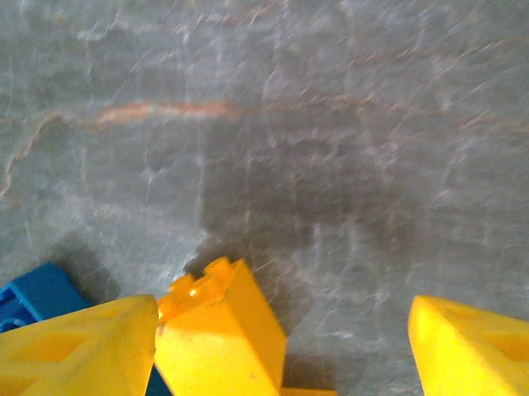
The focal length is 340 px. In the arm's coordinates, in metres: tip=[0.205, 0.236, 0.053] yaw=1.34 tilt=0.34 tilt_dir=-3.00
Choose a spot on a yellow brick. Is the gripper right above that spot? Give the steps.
Yellow brick: at (223, 331)
Spot straight below the gripper: (296, 261)
Error right in the picture: about -0.020 m
Error up in the picture: about -0.013 m
Picture right, in the arm's axes = (cos(yaw), sin(yaw)) = (cos(1.34), sin(1.34)) = (0.229, 0.973)
Picture up, in the arm's axes = (-sin(yaw), cos(yaw)) = (-0.973, 0.229)
Move = error right * picture right + error up * picture up = -0.020 * (0.229, 0.973) + (-0.013) * (-0.973, 0.229) = (0.008, -0.022) m
Target = tip + move = (0.205, 0.236) + (0.008, -0.022) = (0.213, 0.214) m
Distance to move = sqrt(0.008^2 + (-0.022)^2) = 0.023 m
Lined up (within 0.02 m)? 0.023 >= 0.02, so no
